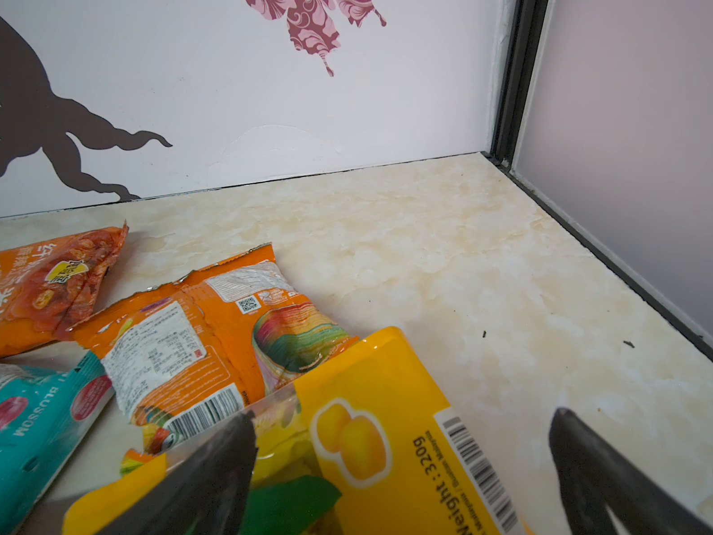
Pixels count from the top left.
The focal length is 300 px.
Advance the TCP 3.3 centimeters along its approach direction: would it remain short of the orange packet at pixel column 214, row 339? Yes.
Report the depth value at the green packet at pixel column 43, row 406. 16.5 centimeters.
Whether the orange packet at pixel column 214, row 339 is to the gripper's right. No.
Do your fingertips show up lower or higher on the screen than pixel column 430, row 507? Higher.
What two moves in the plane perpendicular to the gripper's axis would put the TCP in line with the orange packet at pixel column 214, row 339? Left by 10.3 centimeters; down by 2.9 centimeters.
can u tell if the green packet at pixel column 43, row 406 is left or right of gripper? Left.
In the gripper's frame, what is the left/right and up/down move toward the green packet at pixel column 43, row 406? Left by 19.4 centimeters; down by 5.7 centimeters.
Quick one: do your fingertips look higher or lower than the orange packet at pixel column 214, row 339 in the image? Lower.
